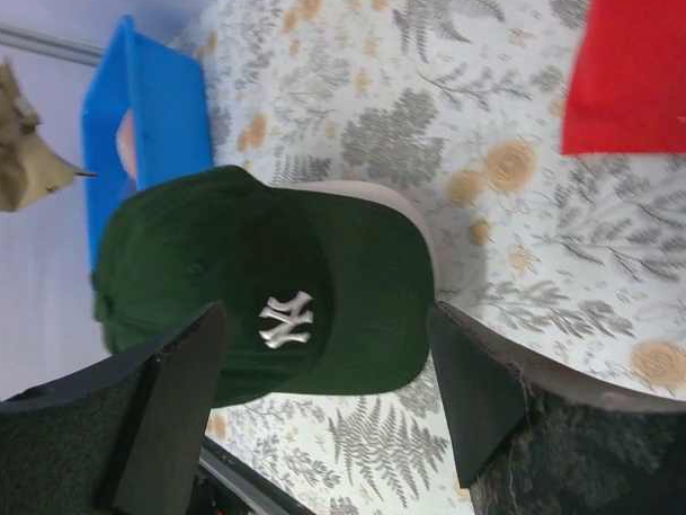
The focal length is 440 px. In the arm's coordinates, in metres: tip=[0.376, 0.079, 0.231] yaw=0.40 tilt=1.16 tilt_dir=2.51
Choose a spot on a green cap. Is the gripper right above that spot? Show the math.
Green cap: pixel (321, 277)
Spot straight below the gripper: (581, 285)
Offset right in the picture ~ -0.114 m
Offset up in the picture ~ 0.005 m
Picture right, in the arm's axes = (cos(yaw), sin(yaw)) = (cos(0.40), sin(0.40)) = (0.921, 0.389)
Picture up, in the arm's axes = (-sin(yaw), cos(yaw)) = (-0.389, 0.921)
Move = offset right * picture right + offset up * picture up = -0.114 * (0.921, 0.389) + 0.005 * (-0.389, 0.921) = (-0.107, -0.040) m
New position = tip + move = (0.376, 0.079) + (-0.107, -0.040) = (0.269, 0.039) m
Length of the move = sqrt((-0.107)**2 + (-0.040)**2) = 0.114 m
Lined up (within 0.02 m)? 0.114 >= 0.02, so no
